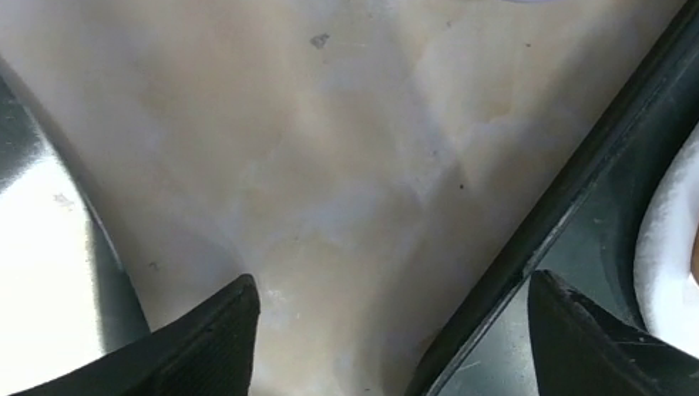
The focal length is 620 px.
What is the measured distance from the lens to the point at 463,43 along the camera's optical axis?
152 millimetres

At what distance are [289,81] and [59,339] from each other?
76 millimetres

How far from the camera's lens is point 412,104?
0.15 metres

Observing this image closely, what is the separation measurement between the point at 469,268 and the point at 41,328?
109mm

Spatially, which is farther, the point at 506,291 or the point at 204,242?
the point at 506,291

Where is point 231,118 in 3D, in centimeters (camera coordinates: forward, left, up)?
(13.9, 2.6, 1.7)

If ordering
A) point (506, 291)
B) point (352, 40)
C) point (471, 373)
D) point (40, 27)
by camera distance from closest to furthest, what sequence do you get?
point (40, 27) < point (352, 40) < point (506, 291) < point (471, 373)

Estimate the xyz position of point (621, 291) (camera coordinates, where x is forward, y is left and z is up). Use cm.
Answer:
(20.3, -9.3, -3.2)

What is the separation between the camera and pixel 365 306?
0.17m

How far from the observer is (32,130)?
0.412 feet

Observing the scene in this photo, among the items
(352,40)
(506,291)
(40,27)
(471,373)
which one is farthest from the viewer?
(471,373)

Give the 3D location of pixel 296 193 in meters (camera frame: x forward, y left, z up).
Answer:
(0.150, 0.012, 0.001)

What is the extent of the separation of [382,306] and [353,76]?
2.55 inches

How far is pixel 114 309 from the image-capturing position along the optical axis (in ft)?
0.47

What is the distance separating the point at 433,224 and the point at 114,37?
9.0cm

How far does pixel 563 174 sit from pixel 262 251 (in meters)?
0.09

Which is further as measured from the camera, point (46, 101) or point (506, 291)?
point (506, 291)

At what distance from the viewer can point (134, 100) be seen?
0.13 m

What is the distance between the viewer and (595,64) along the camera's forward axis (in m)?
0.17

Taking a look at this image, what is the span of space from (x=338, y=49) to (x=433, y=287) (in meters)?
0.07

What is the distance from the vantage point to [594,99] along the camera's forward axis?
0.17m

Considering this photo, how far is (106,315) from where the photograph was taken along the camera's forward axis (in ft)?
0.47

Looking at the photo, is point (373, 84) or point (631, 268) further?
point (631, 268)
